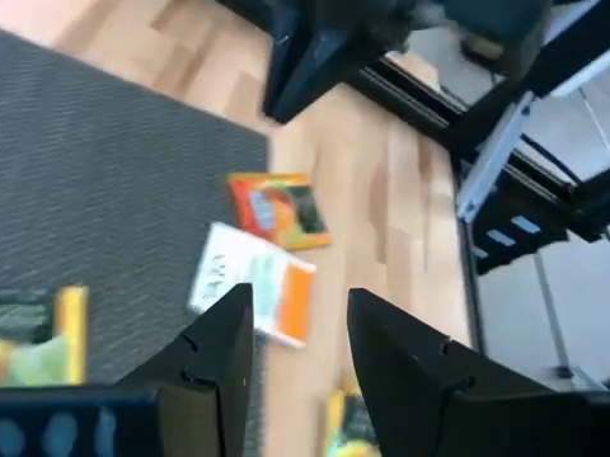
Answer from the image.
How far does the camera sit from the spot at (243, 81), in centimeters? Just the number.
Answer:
37.8
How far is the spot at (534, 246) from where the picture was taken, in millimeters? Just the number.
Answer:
621
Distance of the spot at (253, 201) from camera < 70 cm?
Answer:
yes
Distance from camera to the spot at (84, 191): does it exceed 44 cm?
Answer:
no
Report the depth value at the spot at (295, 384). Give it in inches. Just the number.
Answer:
10.2
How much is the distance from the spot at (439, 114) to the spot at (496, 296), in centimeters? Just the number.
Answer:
161.5
